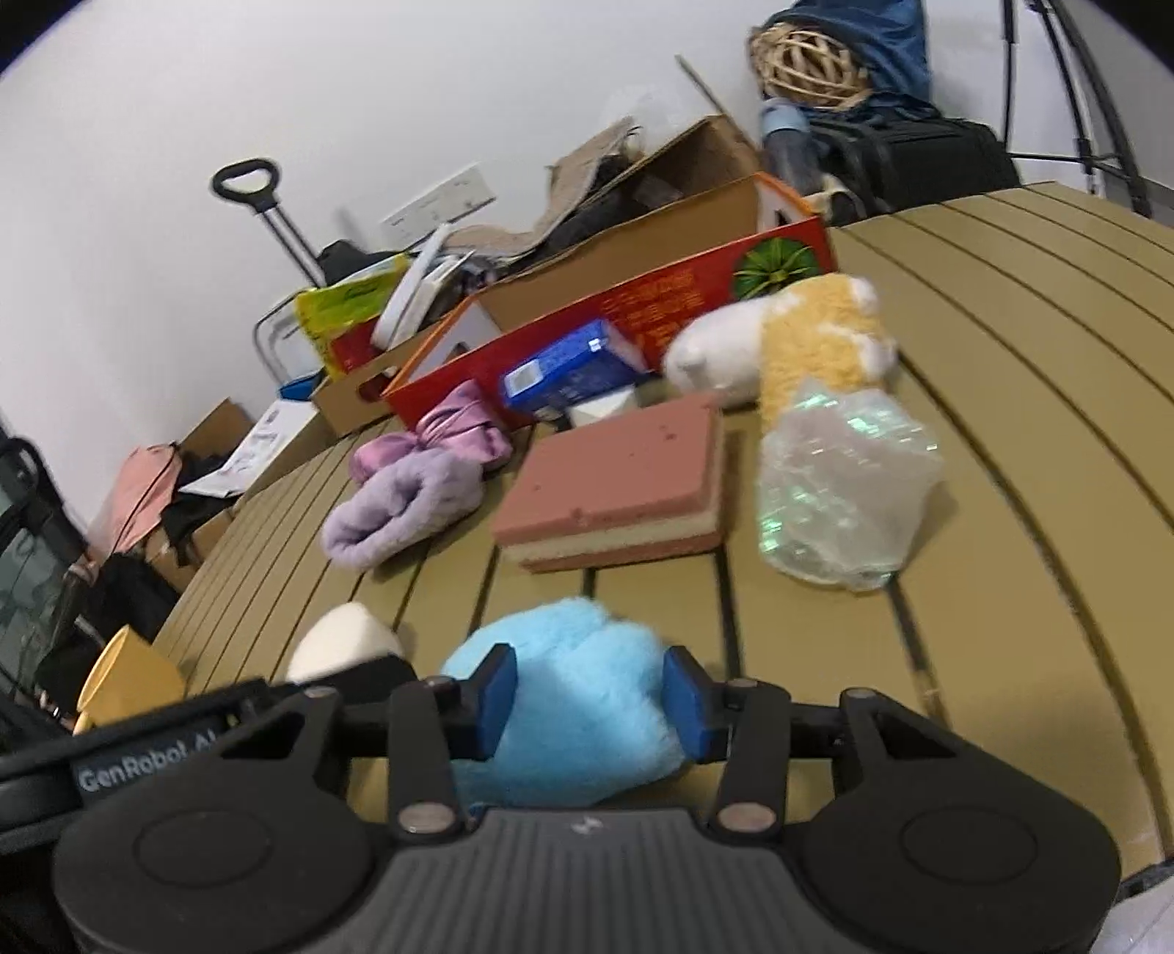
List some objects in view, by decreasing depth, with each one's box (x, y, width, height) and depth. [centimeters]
- yellow snack bag: [294, 254, 117, 125]; 55.4 cm
- black suitcase: [811, 118, 210, 98]; 38.0 cm
- red cardboard box: [384, 173, 452, 255]; 31.2 cm
- blue small box: [501, 318, 147, 102]; 29.6 cm
- white round object: [285, 602, 119, 82]; 23.8 cm
- pink sponge block: [492, 393, 232, 179]; 21.6 cm
- yellow white plush toy: [759, 274, 138, 155]; 19.7 cm

